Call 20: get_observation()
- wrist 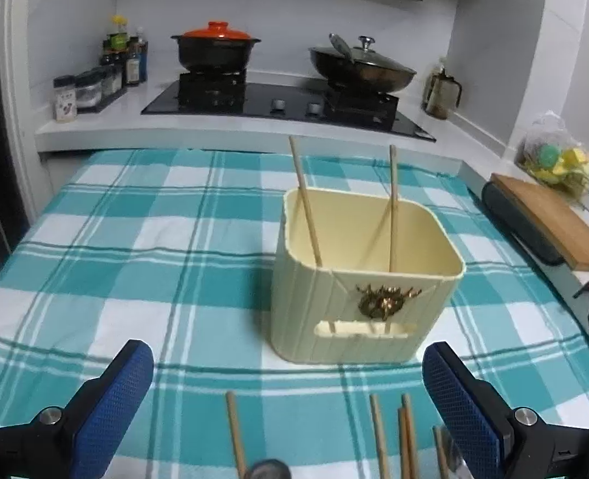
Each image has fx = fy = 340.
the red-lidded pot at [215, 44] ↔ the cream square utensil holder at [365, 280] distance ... 0.769 m
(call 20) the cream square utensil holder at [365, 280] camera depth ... 0.251 m
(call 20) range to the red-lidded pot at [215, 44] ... 0.748 m
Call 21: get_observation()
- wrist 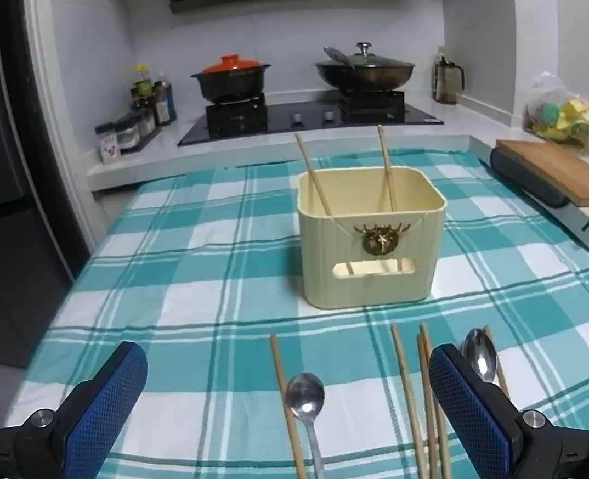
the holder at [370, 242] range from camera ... 0.340 m
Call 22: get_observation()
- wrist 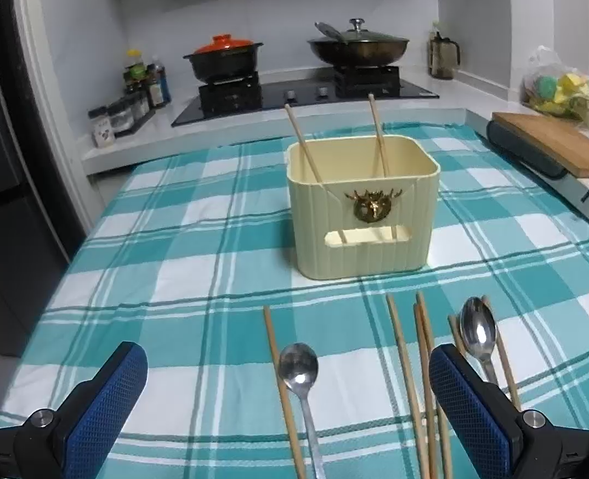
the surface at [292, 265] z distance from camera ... 0.416 m
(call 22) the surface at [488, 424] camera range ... 0.066 m
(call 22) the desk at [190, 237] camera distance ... 0.488 m
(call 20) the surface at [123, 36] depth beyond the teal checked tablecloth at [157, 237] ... 0.406 m
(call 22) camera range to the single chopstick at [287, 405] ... 0.265 m
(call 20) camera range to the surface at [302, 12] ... 0.998 m
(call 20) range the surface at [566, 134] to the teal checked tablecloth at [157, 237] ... 1.042 m
